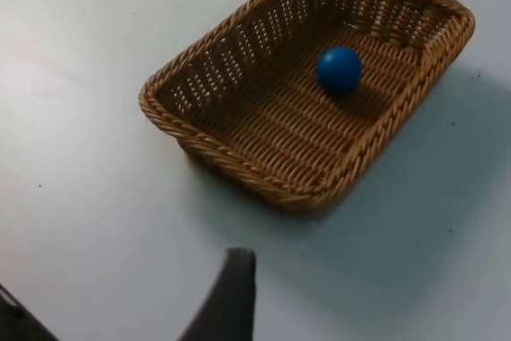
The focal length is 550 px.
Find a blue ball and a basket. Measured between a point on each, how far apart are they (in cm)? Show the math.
Blue ball: pixel (339, 66), depth: about 51.2 cm
Basket: pixel (241, 101), depth: about 53.7 cm
Offset across the image: about 9.6 cm
Depth offset = 53.7 - 51.2 = 2.5 cm
Distance = sqrt(offset across the image^2 + depth offset^2) = sqrt(9.6^2 + 2.5^2) = 9.9 cm
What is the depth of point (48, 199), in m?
0.472
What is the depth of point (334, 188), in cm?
39.6
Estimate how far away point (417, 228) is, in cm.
44.5
